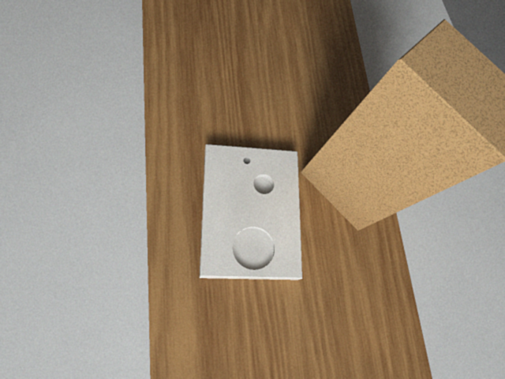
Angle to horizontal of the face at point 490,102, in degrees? 0°.
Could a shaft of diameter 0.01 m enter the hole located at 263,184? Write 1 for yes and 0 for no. 1
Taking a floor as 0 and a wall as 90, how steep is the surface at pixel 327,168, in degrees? 90°.
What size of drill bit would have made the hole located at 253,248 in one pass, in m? 0.03 m.
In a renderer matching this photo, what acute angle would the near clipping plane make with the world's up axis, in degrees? 69°.
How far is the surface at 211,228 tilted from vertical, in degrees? 90°.
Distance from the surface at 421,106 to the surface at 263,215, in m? 0.15 m.
